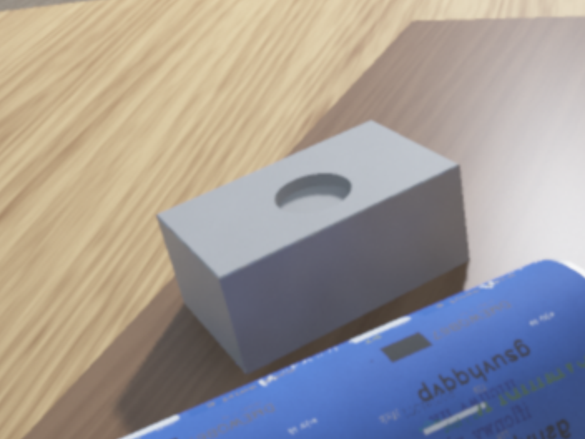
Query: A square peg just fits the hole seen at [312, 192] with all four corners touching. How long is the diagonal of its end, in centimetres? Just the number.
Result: 2.5
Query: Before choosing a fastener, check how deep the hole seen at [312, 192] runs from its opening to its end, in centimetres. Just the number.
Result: 0.5
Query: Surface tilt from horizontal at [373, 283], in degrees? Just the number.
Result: 90
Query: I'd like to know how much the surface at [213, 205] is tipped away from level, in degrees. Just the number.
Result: 0
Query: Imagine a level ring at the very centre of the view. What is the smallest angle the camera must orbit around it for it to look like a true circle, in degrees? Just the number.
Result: 60
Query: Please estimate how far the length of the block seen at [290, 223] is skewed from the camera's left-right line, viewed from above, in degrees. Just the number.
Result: 29
